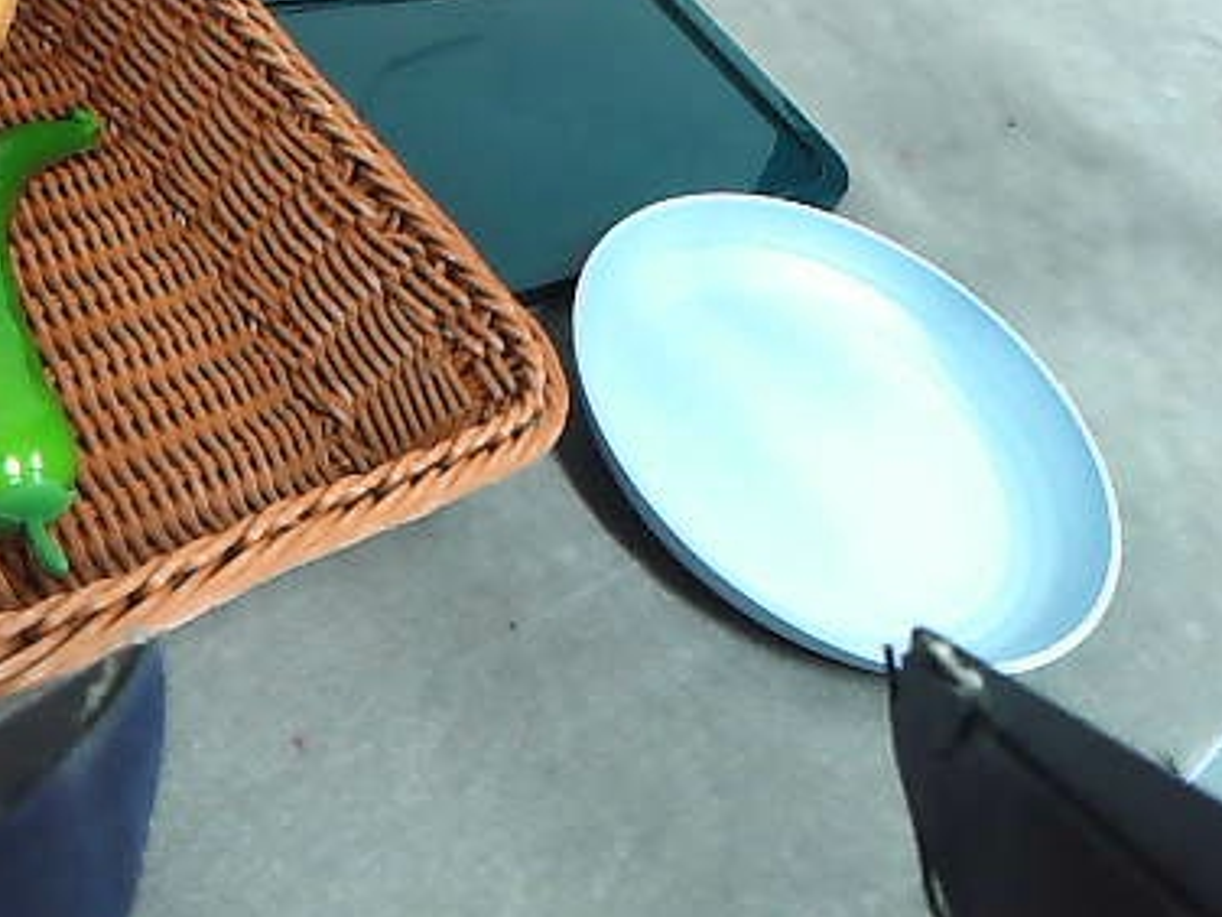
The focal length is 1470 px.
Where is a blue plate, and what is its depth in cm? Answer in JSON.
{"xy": [830, 430], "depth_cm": 51.6}
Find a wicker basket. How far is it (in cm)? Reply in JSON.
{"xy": [290, 359], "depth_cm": 42.5}
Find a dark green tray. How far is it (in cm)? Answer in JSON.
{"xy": [557, 92], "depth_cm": 58.7}
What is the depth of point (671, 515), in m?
0.452
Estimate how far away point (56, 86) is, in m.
0.468
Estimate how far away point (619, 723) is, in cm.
40.4
